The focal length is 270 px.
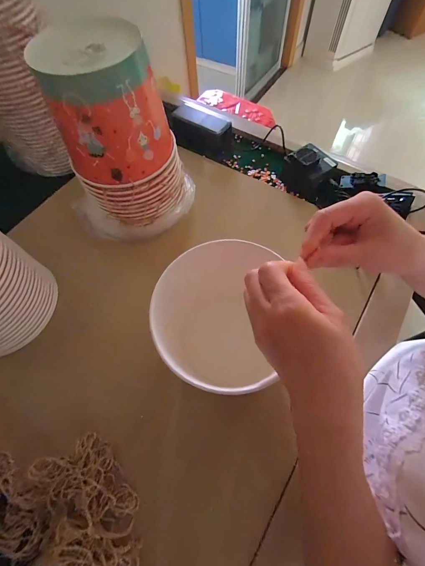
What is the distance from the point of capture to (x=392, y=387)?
292 millimetres

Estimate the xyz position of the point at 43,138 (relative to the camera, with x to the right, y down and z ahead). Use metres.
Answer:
(-0.314, -0.269, 0.490)

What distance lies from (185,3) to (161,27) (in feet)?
0.580

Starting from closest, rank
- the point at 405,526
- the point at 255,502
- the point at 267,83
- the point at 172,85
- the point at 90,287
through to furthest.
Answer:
the point at 405,526 → the point at 255,502 → the point at 90,287 → the point at 172,85 → the point at 267,83

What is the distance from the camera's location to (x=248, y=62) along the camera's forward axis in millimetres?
1858

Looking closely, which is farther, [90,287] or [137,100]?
[90,287]

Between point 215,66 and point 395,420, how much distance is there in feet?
8.311

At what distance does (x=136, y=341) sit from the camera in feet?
1.820

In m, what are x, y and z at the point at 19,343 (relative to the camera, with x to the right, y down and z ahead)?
(-0.281, 0.087, 0.390)

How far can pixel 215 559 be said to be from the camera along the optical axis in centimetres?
32.2

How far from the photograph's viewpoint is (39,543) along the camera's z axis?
28.5 centimetres

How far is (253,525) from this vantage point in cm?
35.8

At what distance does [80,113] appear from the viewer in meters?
0.299

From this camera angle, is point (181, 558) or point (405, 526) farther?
point (181, 558)

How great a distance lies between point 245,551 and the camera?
0.333 metres

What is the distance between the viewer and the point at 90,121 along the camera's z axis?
306 millimetres

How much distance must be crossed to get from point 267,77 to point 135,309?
91.93 inches

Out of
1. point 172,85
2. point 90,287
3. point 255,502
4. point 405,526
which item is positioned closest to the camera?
point 405,526

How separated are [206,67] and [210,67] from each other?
0.034 m

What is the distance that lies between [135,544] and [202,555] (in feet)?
0.271

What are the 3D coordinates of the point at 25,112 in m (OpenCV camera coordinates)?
(-0.320, -0.292, 0.451)

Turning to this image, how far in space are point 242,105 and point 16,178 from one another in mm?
726

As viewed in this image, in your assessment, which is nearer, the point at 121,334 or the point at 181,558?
the point at 181,558
